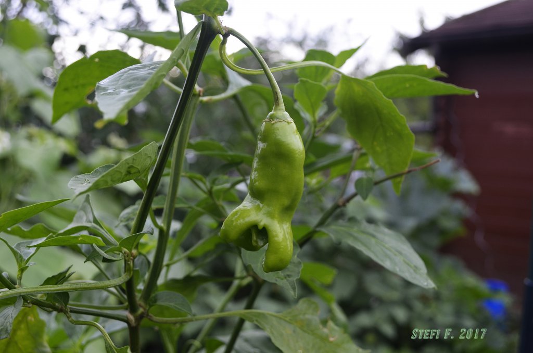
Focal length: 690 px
<question>The green chili pepper vs the green leaf at (376,125), which is nearer the lens? Answer in a sentence.</question>
<answer>In the depth comparison of the green chili pepper and the green leaf at (376,125), the closer one is the green chili pepper.</answer>
<question>between the plant branch at (170,198) and the pepper stem at (262,62) which is further from camera
Answer in a sentence.</question>
<answer>Seen from the camera, of the plant branch at (170,198) and the pepper stem at (262,62) the further one is the plant branch.</answer>
<question>Could you estimate how far pixel (251,225) is from the camera? Roughly is fine. Answer in a sentence.</question>
<answer>From the viewpoint of this photo, pixel (251,225) is 0.35 meters away.</answer>
<question>For the log: distance between the green leaf at (376,125) and the pepper stem at (262,62)? Roughly is fine. Answer in a sentence.</question>
<answer>Measured point to point, the green leaf at (376,125) and the pepper stem at (262,62) are 0.11 meters apart.</answer>
<question>Depth of pixel (70,92) minus depth of pixel (191,4)? Roughly is fine. Answer in a sentence.</question>
<answer>How much farther pixel (70,92) is than pixel (191,4) from the camera: 0.11 meters.</answer>
<question>Find the real distance, not the image one, between pixel (70,92) and the plant branch at (170,198). Roughly is fine. Answer in a sentence.</question>
<answer>The distance of pixel (70,92) from the plant branch at (170,198) is about 0.10 meters.</answer>
<question>How far away does pixel (375,138) sit from the point where this was shot? Roughly is fine. Answer in a sentence.</question>
<answer>The range from the camera to pixel (375,138) is 0.43 meters.</answer>
